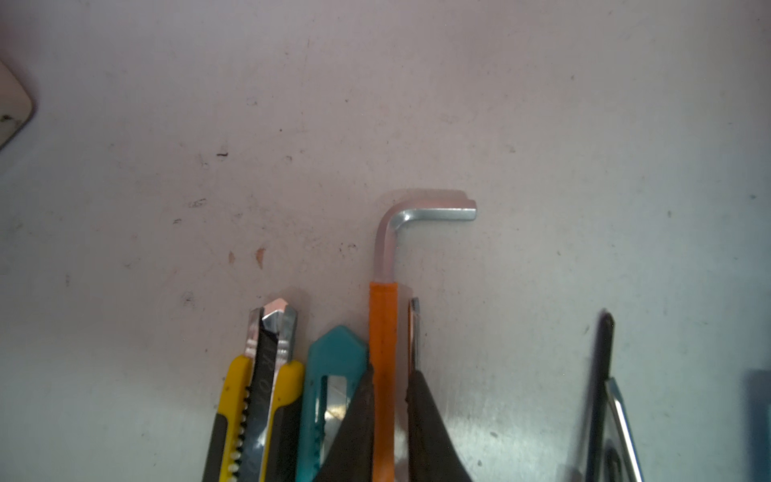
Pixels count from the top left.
(1) Which lateral direction decreases the gripper's distance from the yellow knife at pixel (x=268, y=376)? Answer in JSON.
Solution: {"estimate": "left"}
(2) How far should the yellow knife at pixel (x=268, y=376) move left/right, up/down and forward/back, in the camera's frame, to reach where the orange hex key at pixel (x=382, y=318) is? Give it in centimetres. Positive means right and up and forward. Answer in JSON.
Solution: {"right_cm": 4.6, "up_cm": 2.2, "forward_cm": -0.2}
